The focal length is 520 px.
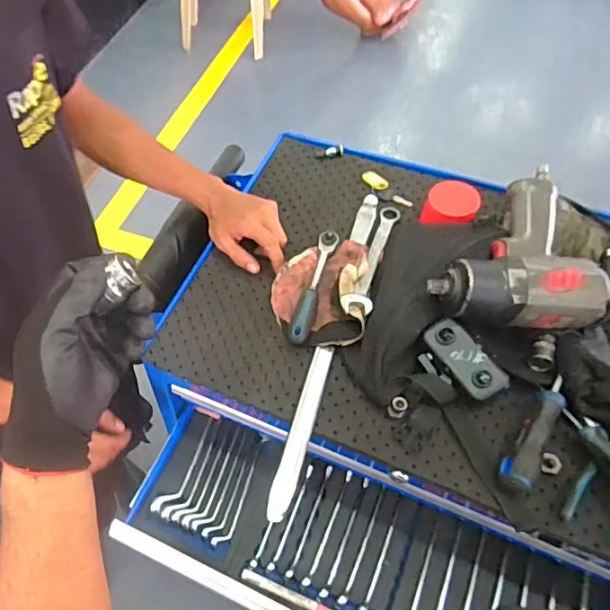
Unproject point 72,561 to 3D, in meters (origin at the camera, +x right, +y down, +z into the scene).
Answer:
(-0.162, 0.179, 0.317)

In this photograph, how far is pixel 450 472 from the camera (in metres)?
0.569

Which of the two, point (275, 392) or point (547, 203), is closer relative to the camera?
point (275, 392)

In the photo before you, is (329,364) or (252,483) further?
(252,483)

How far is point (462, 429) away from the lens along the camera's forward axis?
59.2 centimetres

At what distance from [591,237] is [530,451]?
0.311 metres

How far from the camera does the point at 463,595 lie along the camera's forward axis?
0.641 metres

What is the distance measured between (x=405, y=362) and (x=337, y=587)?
0.969 feet

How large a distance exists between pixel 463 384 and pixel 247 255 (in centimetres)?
30.5

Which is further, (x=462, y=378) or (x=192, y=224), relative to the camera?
(x=192, y=224)

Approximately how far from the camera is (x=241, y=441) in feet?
2.367

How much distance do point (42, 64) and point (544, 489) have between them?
71.2cm

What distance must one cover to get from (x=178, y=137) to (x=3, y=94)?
1.958 meters

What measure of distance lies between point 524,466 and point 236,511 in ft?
1.143

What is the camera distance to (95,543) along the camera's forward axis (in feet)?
1.119

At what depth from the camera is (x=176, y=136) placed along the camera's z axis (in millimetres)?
2390

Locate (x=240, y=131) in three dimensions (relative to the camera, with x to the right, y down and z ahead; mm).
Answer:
(-311, -753, 2392)

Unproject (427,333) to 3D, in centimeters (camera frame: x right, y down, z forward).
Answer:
(13.1, 3.7, 62.0)

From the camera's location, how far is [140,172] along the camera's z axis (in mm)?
728

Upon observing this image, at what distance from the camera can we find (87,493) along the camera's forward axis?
34.5 cm

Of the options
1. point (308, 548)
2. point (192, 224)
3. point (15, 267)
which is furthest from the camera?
point (192, 224)

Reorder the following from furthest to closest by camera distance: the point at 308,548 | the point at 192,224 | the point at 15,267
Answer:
the point at 192,224 → the point at 308,548 → the point at 15,267

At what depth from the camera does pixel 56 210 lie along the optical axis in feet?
1.977
